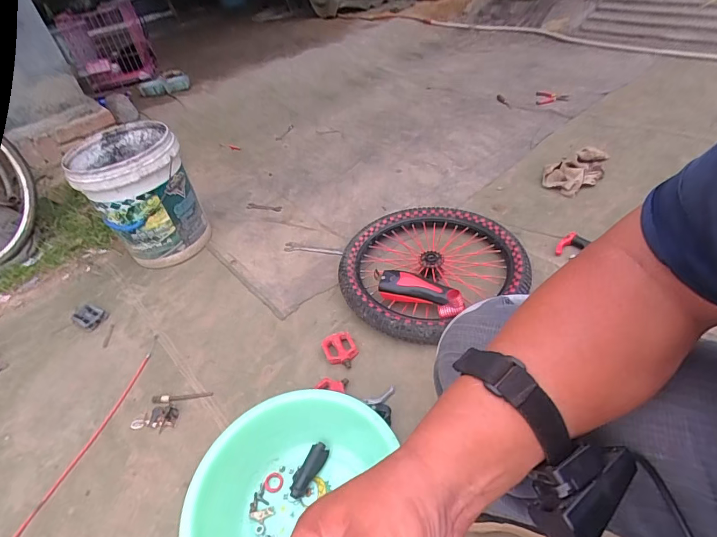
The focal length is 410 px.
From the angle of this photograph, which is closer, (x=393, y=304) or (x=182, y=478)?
(x=182, y=478)

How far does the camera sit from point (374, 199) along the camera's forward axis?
1.418 meters

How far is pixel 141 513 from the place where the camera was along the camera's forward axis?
76.6cm

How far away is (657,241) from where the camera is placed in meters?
0.252

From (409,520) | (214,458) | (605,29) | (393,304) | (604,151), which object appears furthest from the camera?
(605,29)

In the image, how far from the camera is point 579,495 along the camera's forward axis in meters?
0.237

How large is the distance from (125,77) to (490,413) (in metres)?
2.838

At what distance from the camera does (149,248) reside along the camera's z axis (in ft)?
4.150

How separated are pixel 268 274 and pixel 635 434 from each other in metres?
1.073

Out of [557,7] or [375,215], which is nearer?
[375,215]

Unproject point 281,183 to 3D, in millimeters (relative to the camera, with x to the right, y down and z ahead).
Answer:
(-304, -338, 1632)

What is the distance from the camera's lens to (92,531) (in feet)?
2.469

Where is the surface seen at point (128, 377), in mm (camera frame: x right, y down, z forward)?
(-570, 270, 1021)

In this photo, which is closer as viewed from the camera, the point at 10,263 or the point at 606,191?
the point at 606,191

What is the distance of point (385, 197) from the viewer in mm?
1429

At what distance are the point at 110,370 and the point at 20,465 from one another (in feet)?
0.813

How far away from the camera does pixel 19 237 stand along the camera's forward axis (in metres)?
1.461

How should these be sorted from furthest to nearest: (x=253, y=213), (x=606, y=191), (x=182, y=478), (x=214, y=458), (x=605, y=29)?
(x=605, y=29) → (x=253, y=213) → (x=606, y=191) → (x=182, y=478) → (x=214, y=458)

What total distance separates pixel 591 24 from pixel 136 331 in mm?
2045

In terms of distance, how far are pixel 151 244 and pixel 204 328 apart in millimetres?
359

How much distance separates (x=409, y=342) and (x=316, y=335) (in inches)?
8.95

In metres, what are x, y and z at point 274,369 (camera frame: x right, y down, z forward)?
(-0.198, 0.238, 0.967)

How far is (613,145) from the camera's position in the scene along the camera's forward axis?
1.302 metres
